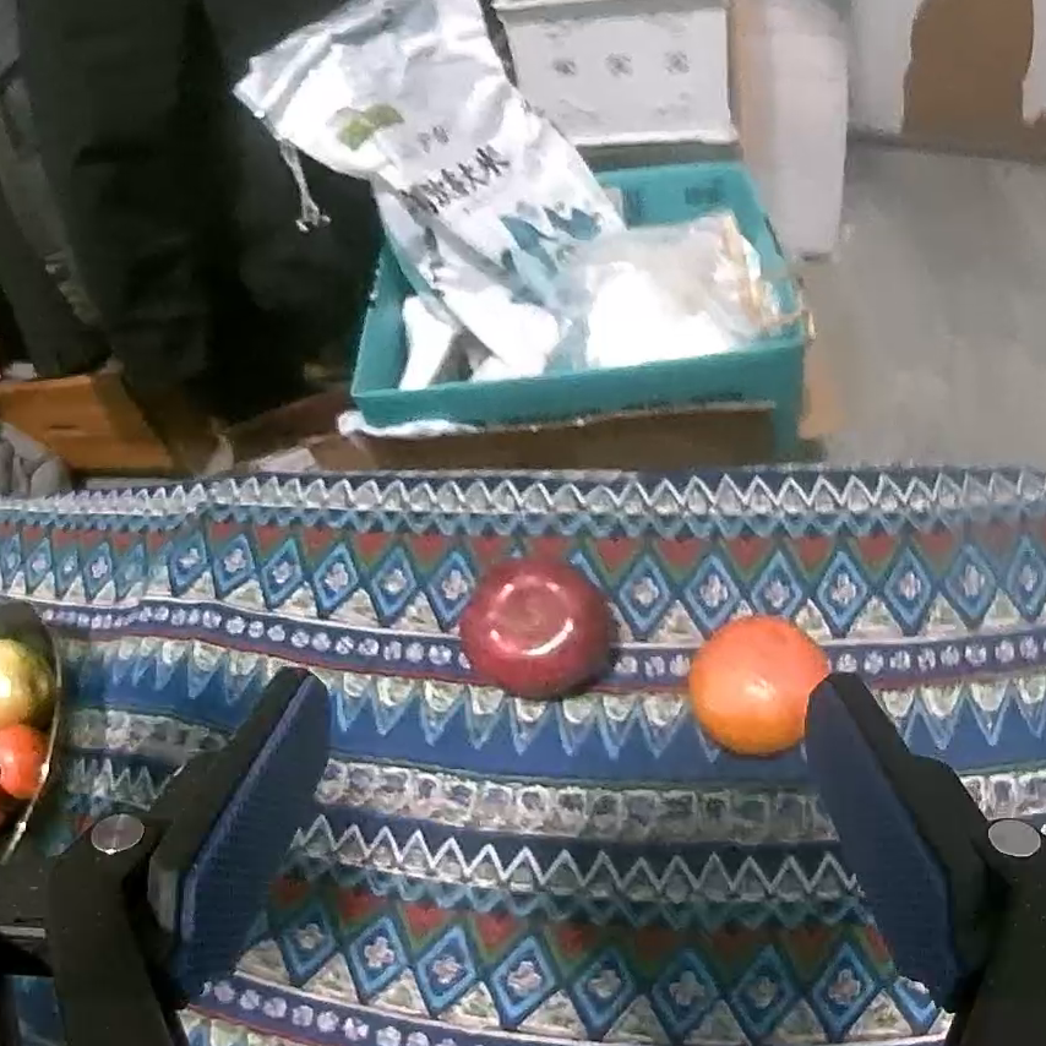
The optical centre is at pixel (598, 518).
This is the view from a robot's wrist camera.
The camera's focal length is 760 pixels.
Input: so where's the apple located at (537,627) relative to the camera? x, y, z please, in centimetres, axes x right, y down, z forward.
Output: (-1.5, 6.3, 34.2)
